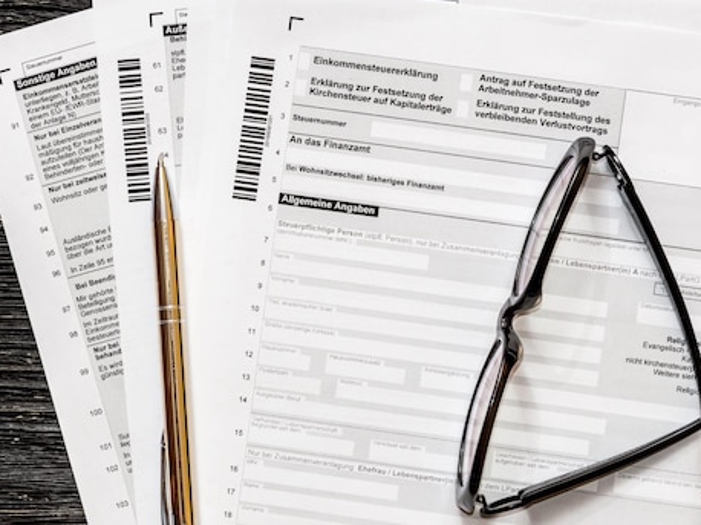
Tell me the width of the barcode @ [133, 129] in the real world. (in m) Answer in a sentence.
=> Width-wise, the barcode @ [133, 129] comes in at 0.008 metres.
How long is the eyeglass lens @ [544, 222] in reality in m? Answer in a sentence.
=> In real life, the eyeglass lens @ [544, 222] is about 0.051 metres long.
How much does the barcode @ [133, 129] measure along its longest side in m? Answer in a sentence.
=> Lengthwise, the barcode @ [133, 129] comes in at around 0.051 metres.
